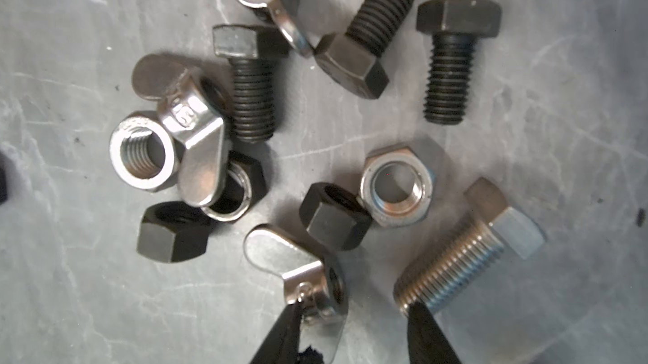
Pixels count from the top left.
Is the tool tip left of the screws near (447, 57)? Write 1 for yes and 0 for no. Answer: 1
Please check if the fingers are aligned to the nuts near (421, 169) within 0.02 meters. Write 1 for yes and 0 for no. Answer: 0
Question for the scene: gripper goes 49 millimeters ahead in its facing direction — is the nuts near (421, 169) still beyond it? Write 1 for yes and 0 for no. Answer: 0
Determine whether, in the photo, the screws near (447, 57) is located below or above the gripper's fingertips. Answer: above
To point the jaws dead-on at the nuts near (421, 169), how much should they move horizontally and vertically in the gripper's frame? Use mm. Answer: right by 22 millimeters and up by 38 millimeters
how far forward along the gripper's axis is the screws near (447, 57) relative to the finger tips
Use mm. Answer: 29 millimeters
